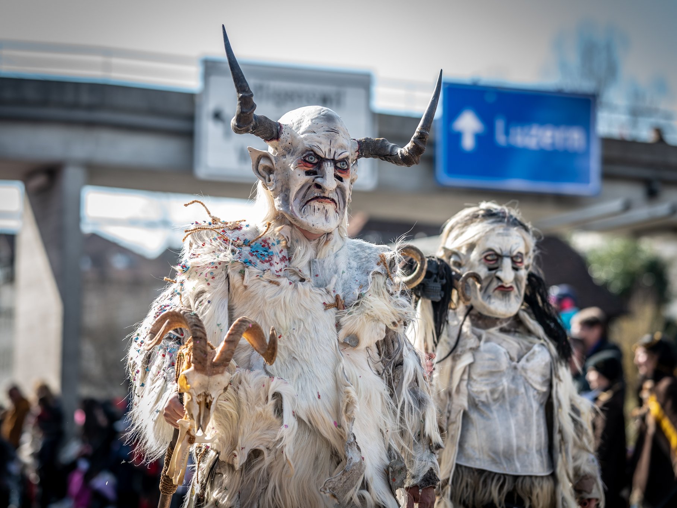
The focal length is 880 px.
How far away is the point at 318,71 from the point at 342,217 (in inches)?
346

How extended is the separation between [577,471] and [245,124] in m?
2.69

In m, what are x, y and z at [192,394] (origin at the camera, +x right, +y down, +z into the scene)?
(-0.52, 0.50, 3.12)

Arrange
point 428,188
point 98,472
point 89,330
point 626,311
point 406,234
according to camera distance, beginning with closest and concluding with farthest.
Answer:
point 406,234, point 98,472, point 428,188, point 626,311, point 89,330

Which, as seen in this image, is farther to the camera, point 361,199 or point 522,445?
point 361,199

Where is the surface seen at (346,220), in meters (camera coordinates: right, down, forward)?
(0.04, -0.15, 4.03)

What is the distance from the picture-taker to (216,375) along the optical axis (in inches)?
123

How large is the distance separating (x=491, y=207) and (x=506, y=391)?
1.08 metres

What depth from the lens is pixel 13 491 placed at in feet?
31.0

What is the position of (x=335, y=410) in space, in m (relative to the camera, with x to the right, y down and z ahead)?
(-0.01, 0.64, 3.61)

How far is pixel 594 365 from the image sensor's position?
664 centimetres

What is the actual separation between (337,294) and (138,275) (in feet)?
112

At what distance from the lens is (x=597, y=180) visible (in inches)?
551

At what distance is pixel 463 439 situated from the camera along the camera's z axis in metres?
4.64

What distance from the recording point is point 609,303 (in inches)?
932

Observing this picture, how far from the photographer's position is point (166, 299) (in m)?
3.70

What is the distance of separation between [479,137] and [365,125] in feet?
6.67

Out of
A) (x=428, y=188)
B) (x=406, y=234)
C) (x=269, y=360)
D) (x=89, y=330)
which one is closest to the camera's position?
(x=269, y=360)

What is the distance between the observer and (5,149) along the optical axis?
11.5m

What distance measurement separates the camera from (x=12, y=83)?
37.7 feet

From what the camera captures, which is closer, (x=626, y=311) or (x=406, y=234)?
(x=406, y=234)

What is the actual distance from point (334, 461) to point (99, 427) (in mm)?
5944

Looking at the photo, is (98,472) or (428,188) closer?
(98,472)
